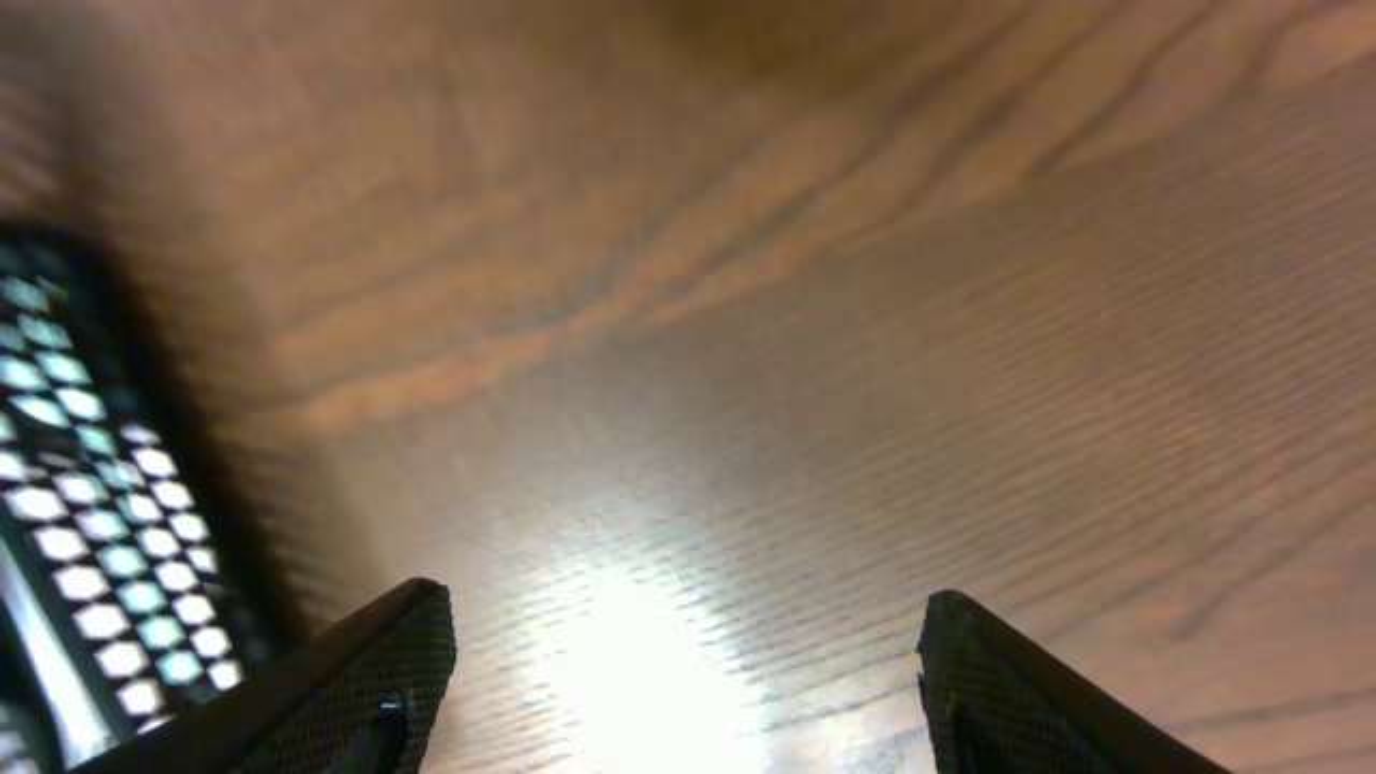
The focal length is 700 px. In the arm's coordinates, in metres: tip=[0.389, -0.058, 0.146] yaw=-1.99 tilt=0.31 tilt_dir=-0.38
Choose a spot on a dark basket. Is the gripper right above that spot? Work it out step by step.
Dark basket: pixel (87, 536)
Where the gripper would land: (690, 427)
Gap right in the image ~ -0.173 m
Gap up in the image ~ -0.022 m
Image right, in the arm's axes = (cos(yaw), sin(yaw)) = (cos(-1.99), sin(-1.99)) = (-0.407, -0.913)
Image up, in the arm's axes = (-sin(yaw), cos(yaw)) = (0.913, -0.407)
Move = gap right * image right + gap up * image up = -0.173 * (-0.407, -0.913) + (-0.022) * (0.913, -0.407) = (0.050, 0.167) m
Goal = tip + move = (0.389, -0.058) + (0.050, 0.167) = (0.439, 0.109) m
Distance to move = sqrt(0.050**2 + 0.167**2) = 0.174 m
Lined up (within 0.02 m)? 0.174 >= 0.02, so no
